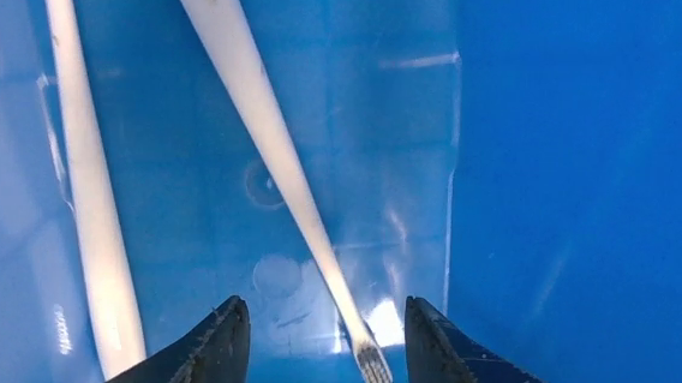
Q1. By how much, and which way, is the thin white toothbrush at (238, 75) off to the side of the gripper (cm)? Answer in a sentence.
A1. The side offset from the fingertips to the thin white toothbrush at (238, 75) works out to 2.6 cm to the left.

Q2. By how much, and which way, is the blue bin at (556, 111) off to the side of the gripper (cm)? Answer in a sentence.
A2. The side offset from the fingertips to the blue bin at (556, 111) works out to 5.8 cm to the right.

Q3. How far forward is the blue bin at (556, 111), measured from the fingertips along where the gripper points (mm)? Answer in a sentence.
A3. Moving straight along its axis, the tool tip reaches the level of the blue bin at (556, 111) after 28 mm.

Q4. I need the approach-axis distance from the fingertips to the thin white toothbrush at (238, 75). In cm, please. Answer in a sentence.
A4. In the pointing direction, the distance still to close between the jaws and the thin white toothbrush at (238, 75) is 5.6 cm.

